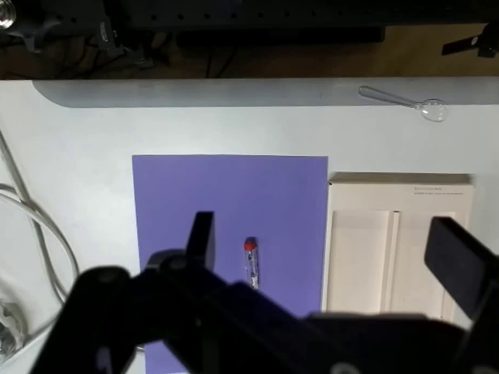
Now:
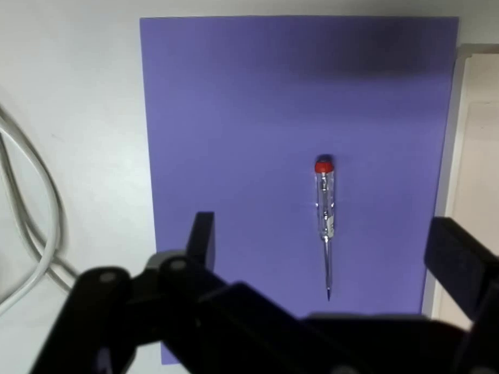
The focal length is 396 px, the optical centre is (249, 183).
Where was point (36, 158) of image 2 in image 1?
[63, 240]
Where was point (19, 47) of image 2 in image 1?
[54, 172]
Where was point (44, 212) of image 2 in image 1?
[67, 275]
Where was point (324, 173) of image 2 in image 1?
[250, 250]
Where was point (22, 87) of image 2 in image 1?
[55, 196]
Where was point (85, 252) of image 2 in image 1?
hidden
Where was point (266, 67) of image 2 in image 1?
[212, 185]
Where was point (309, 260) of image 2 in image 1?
hidden
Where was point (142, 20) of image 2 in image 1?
[133, 156]
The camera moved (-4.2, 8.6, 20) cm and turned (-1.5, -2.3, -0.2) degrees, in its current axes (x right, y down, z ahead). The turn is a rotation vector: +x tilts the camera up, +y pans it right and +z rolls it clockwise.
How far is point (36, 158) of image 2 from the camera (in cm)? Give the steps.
Same point in image 1: (63, 240)
Lens distortion: small
With the camera's turn undone = (63, 240) rotated by (1.5, 2.3, 0.2) degrees = (82, 228)
Shift in y = 228 - 158 = 70 px
Pixels from centre = 228 - 183 = 45 px
Depth = (focal length · move down - pixels from centre · move ahead) / shift = (396 · 8.6 - 45 · 20) / 70 = (3405.6 - 900) / 70 = 2505.6 / 70 = 35.8 cm
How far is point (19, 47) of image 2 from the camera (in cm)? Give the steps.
Same point in image 1: (54, 172)
Lens distortion: small
With the camera's turn undone = (54, 172) rotated by (1.5, 2.3, 0.2) degrees = (73, 161)
Shift in y = 161 - 47 = 114 px
Pixels from centre = 161 - 183 = -22 px
Depth = (focal length · move down - pixels from centre · move ahead) / shift = (396 · 8.6 - (-22) · 20) / 114 = (3405.6 - (-440)) / 114 = 3845.6 / 114 = 33.7 cm
